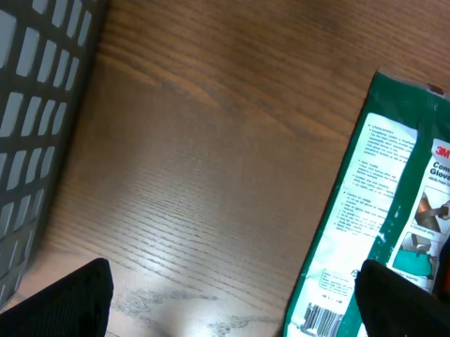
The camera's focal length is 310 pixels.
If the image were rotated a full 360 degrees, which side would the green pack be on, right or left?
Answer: right
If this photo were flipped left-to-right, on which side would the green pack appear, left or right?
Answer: left
